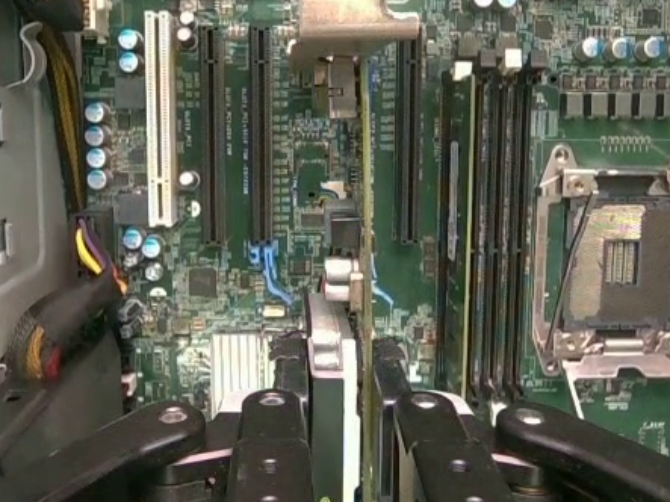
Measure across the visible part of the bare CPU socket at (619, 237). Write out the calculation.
Physical span ≈ 8.4 cm
Opposite edges: (618, 361), (621, 168)
Apparent span = √((621 - 618)² + (361 - 168)²) = 193 px
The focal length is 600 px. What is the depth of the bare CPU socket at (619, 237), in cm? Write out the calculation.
Distance = focal length · physical span / apparent span = 600 · 8.4 / 193 = 26.1 cm
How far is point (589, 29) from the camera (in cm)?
25.1
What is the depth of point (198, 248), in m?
0.256
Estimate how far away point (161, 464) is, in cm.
9.5
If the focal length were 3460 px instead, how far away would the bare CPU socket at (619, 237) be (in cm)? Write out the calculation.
Distance = focal length · physical span / apparent span = 3460 · 8.4 / 193 = 150.6 cm
